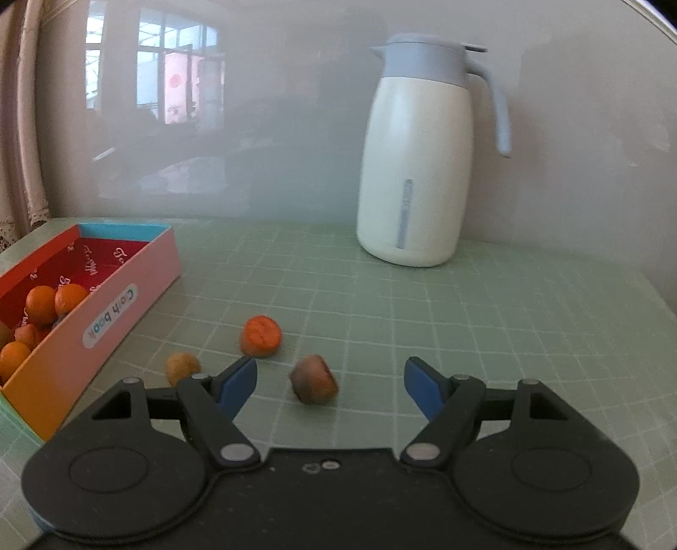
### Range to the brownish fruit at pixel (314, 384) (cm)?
18.4 cm

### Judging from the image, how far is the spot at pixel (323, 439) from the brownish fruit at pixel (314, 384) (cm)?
3.5 cm

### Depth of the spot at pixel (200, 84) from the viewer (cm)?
39.3 cm

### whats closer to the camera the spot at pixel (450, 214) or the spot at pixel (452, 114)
the spot at pixel (452, 114)

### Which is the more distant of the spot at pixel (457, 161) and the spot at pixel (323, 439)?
the spot at pixel (457, 161)

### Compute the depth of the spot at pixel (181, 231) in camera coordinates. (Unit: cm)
43.2 cm

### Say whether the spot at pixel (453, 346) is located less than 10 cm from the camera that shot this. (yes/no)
no

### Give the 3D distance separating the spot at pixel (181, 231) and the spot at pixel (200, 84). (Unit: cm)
24.1 cm

